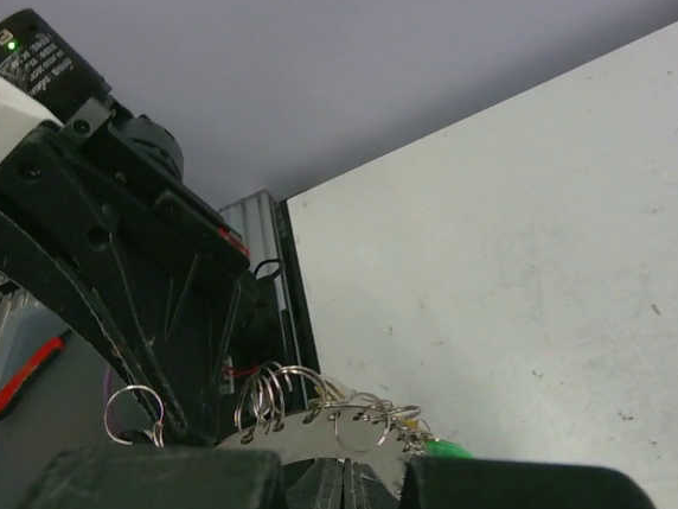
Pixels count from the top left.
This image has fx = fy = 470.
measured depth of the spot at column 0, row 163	0.158 m
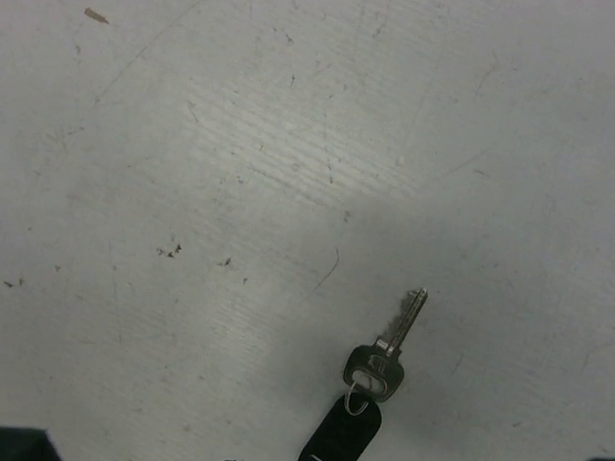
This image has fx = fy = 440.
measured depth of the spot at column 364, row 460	0.189 m
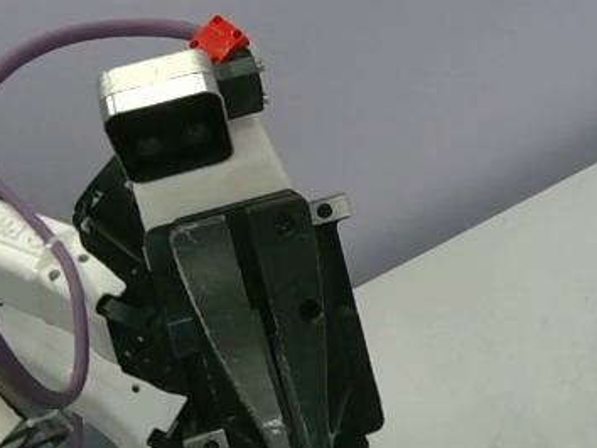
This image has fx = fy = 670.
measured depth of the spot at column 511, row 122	0.757 m
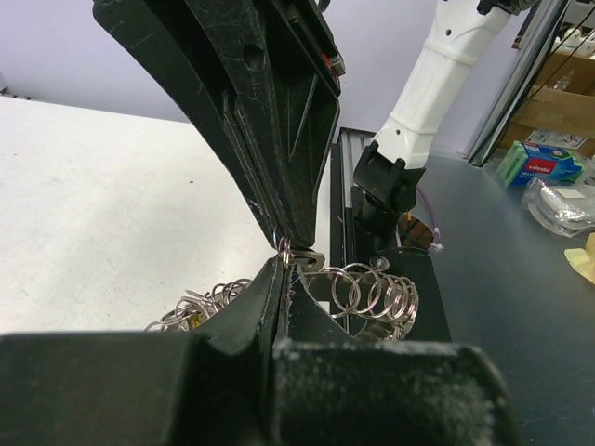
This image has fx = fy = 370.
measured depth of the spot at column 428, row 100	0.429 m
